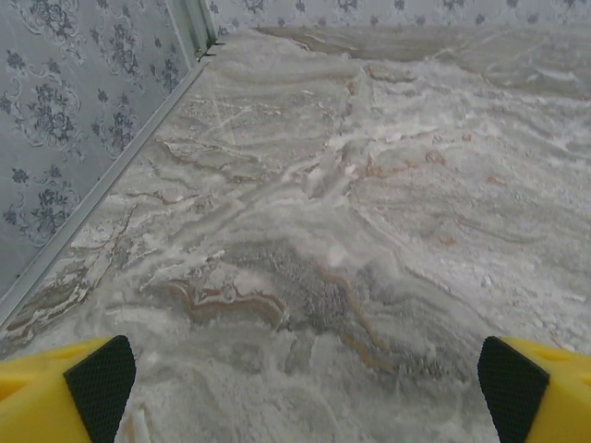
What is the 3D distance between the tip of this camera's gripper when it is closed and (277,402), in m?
0.090

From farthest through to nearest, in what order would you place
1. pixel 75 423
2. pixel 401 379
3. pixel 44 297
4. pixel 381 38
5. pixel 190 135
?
pixel 381 38, pixel 190 135, pixel 44 297, pixel 401 379, pixel 75 423

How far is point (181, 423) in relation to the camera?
16.7 centimetres

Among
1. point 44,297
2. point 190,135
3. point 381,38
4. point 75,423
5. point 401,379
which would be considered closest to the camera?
point 75,423

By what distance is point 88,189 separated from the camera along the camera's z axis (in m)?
0.347

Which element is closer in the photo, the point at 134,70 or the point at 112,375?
the point at 112,375

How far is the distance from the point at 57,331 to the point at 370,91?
0.296 m

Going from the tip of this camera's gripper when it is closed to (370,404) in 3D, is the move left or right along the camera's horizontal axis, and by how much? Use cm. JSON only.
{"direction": "right", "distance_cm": 3.1}

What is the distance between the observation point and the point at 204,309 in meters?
0.203

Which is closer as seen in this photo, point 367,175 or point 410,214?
point 410,214

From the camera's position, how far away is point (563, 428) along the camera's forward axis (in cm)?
6.5

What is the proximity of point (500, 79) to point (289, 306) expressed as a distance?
0.275 metres

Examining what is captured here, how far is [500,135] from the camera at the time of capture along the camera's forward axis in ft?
0.879

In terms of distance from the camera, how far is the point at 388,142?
0.277 metres

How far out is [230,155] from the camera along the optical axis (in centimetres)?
29.0

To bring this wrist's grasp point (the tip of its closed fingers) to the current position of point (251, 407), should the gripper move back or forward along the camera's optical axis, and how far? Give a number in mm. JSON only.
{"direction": "forward", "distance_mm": 75}

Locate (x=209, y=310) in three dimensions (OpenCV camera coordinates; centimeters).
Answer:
(-5.1, 5.0, 20.3)

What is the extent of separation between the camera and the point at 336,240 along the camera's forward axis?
0.735 ft

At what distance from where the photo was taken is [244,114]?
32.5 cm

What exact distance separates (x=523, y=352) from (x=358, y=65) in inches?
13.11

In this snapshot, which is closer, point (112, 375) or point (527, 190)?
point (112, 375)

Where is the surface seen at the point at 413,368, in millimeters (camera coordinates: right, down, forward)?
(54, 69, 170)

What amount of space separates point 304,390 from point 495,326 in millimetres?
99

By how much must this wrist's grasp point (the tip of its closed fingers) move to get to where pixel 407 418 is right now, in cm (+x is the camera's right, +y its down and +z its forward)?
(4.6, 5.1, 6.4)

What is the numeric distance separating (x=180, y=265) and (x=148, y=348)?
53 mm

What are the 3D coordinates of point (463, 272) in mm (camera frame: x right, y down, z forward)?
(90, 28, 199)

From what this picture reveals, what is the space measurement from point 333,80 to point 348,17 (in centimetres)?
13.4
